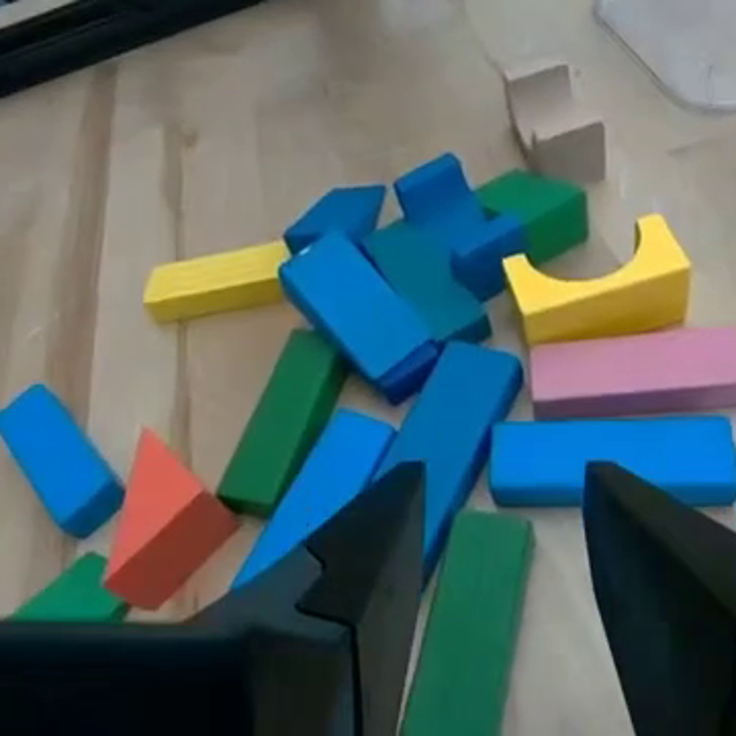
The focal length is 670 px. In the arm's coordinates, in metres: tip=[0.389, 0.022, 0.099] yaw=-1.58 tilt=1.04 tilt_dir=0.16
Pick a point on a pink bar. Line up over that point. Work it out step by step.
Pink bar: pixel (690, 369)
Going straight down, the gripper lands at: (584, 653)
Offset right in the image ≈ 0.047 m
Offset up in the image ≈ 0.082 m
Image right, in the arm's axes = (cos(yaw), sin(yaw)) = (cos(-1.58), sin(-1.58)) = (-0.009, -1.000)
Image up, in the arm's axes = (-sin(yaw), cos(yaw)) = (1.000, -0.009)
Move = offset right * image right + offset up * image up = 0.047 * (-0.009, -1.000) + 0.082 * (1.000, -0.009) = (0.082, -0.048) m
New position = tip + move = (0.389, 0.022) + (0.082, -0.048) = (0.471, -0.026) m
Distance to move = sqrt(0.082^2 + (-0.048)^2) = 0.095 m
Lined up before moving (within 0.02 m)? 0.095 >= 0.02, so no
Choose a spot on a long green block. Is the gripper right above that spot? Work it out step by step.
Long green block: pixel (295, 407)
Going straight down, the gripper lands at: (584, 653)
Offset right in the image ≈ -0.094 m
Offset up in the image ≈ 0.089 m
Image right, in the arm's axes = (cos(yaw), sin(yaw)) = (cos(-1.58), sin(-1.58)) = (-0.009, -1.000)
Image up, in the arm's axes = (-sin(yaw), cos(yaw)) = (1.000, -0.009)
Move = offset right * image right + offset up * image up = -0.094 * (-0.009, -1.000) + 0.089 * (1.000, -0.009) = (0.090, 0.093) m
New position = tip + move = (0.389, 0.022) + (0.090, 0.093) = (0.479, 0.115) m
Distance to move = sqrt(0.090^2 + 0.093^2) = 0.129 m
Lined up (within 0.02 m)? 0.129 >= 0.02, so no
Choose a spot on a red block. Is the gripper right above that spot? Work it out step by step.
Red block: pixel (176, 522)
Going straight down, the gripper lands at: (584, 653)
Offset right in the image ≈ -0.123 m
Offset up in the image ≈ 0.041 m
Image right, in the arm's axes = (cos(yaw), sin(yaw)) = (cos(-1.58), sin(-1.58)) = (-0.009, -1.000)
Image up, in the arm's axes = (-sin(yaw), cos(yaw)) = (1.000, -0.009)
Move = offset right * image right + offset up * image up = -0.123 * (-0.009, -1.000) + 0.041 * (1.000, -0.009) = (0.042, 0.123) m
New position = tip + move = (0.389, 0.022) + (0.042, 0.123) = (0.431, 0.145) m
Distance to move = sqrt(0.042^2 + 0.123^2) = 0.130 m
Lined up (within 0.02 m)? 0.130 >= 0.02, so no
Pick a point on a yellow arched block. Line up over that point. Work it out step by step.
Yellow arched block: pixel (626, 303)
Going straight down, the gripper lands at: (584, 653)
Offset right in the image ≈ 0.031 m
Offset up in the image ≈ 0.109 m
Image right, in the arm's axes = (cos(yaw), sin(yaw)) = (cos(-1.58), sin(-1.58)) = (-0.009, -1.000)
Image up, in the arm's axes = (-sin(yaw), cos(yaw)) = (1.000, -0.009)
Move = offset right * image right + offset up * image up = 0.031 * (-0.009, -1.000) + 0.109 * (1.000, -0.009) = (0.109, -0.032) m
New position = tip + move = (0.389, 0.022) + (0.109, -0.032) = (0.498, -0.010) m
Distance to move = sqrt(0.109^2 + (-0.032)^2) = 0.114 m
Lined up before moving (within 0.02 m)? 0.114 >= 0.02, so no
